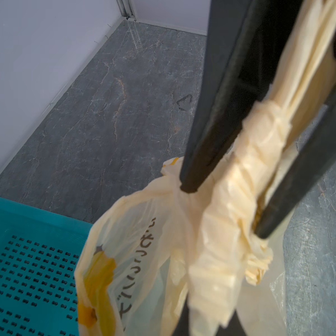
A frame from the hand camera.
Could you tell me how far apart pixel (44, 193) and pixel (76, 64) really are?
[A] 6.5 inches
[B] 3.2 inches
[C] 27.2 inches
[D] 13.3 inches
D

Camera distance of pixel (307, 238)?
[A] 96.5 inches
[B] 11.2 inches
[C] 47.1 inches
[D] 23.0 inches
B

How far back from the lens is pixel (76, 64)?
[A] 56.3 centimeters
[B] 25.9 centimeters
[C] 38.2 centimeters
A

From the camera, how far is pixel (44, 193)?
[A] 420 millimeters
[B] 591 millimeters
A

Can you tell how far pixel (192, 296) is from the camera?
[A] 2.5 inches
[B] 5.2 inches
A

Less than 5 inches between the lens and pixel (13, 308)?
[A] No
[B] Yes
A

